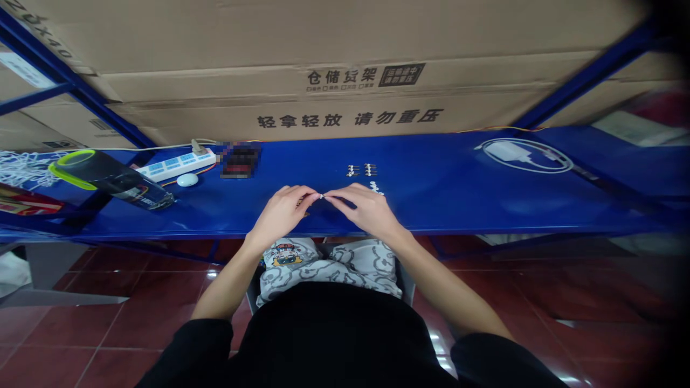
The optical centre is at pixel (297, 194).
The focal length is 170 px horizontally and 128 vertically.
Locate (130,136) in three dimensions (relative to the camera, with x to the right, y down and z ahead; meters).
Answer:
(-0.500, -0.232, 0.512)

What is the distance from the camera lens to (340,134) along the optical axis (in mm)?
520

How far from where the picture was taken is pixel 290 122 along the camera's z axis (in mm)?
476

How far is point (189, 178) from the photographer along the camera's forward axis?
438 millimetres

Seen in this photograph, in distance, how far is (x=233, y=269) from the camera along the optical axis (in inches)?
10.80

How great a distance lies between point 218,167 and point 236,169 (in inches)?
2.03

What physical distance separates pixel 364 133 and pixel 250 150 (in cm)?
36.0

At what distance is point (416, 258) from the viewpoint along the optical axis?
264mm

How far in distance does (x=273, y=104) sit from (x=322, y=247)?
0.614 meters

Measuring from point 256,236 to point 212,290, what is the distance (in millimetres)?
145

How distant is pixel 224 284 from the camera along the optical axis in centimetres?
27.6

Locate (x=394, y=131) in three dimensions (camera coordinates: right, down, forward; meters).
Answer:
(0.289, -0.250, 0.511)

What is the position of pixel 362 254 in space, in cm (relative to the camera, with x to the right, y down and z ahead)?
(19.0, 22.9, 49.8)

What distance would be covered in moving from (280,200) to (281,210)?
0.071 ft

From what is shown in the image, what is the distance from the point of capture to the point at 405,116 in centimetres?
46.5

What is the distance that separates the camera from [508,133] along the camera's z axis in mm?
509

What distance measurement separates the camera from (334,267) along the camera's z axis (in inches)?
18.54

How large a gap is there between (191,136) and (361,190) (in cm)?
54.8
